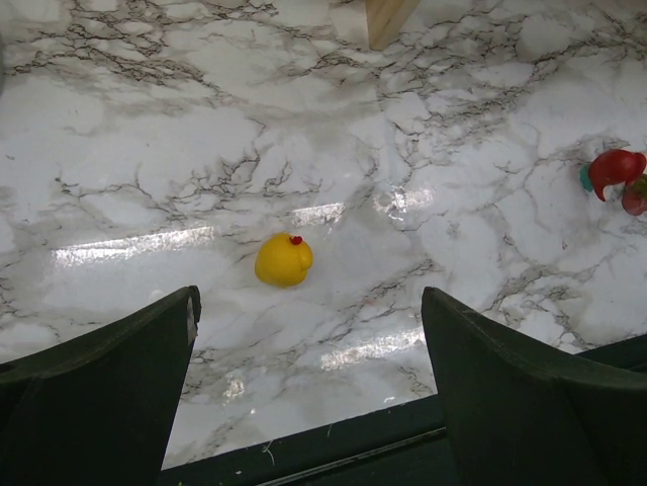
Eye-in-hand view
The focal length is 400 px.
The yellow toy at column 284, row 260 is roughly 3.7 cm across.
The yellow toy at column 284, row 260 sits 27.0 cm from the camera.
